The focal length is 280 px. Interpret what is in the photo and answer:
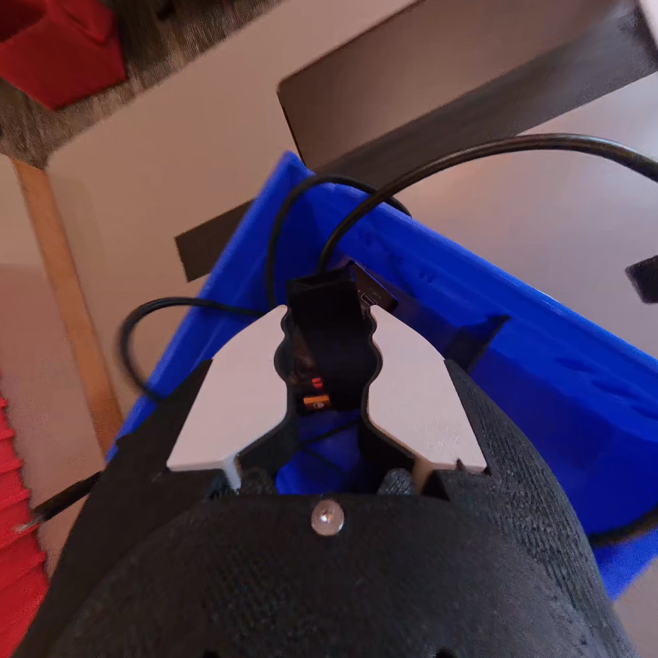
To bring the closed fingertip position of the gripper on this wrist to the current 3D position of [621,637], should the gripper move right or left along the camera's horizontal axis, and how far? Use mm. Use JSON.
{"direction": "right", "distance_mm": 44}

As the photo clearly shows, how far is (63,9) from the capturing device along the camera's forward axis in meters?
0.955

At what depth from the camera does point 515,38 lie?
8.31 inches

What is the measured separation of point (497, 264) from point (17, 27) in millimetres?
1974

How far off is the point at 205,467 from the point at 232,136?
0.298 m

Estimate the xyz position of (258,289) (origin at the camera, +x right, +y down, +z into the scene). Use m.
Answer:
(-0.050, -0.028, 0.196)

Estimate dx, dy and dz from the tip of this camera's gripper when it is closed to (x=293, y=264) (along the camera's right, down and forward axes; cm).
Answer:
(-2.7, -4.0, 6.8)

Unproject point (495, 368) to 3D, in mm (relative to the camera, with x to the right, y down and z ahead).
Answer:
(130, 31, 216)

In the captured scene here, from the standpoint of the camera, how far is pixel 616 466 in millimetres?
192

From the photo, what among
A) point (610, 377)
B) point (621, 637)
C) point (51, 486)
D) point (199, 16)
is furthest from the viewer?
point (199, 16)

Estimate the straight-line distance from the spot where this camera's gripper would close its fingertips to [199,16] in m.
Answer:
1.620

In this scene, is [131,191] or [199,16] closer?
[131,191]

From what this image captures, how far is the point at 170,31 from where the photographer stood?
3.656 feet

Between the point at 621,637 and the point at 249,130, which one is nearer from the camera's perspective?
the point at 621,637

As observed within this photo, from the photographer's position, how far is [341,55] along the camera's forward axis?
0.238 m

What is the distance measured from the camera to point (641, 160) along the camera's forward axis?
0.324ft

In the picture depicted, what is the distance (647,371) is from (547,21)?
0.265m

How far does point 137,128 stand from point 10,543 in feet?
1.368

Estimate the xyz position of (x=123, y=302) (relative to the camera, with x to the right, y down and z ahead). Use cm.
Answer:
(-21.4, -2.8, 28.8)

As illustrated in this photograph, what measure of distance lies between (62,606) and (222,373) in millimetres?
54

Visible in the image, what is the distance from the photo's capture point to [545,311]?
12.4 cm

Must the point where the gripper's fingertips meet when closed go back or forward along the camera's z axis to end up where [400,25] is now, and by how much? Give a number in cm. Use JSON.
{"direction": "forward", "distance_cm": 8.4}

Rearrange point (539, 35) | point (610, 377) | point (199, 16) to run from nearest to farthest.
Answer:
point (610, 377) → point (539, 35) → point (199, 16)

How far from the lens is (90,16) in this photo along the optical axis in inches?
40.69

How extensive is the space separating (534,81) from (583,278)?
15.3 centimetres

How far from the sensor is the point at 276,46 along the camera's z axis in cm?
25.0

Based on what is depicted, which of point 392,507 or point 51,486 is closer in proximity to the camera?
point 392,507
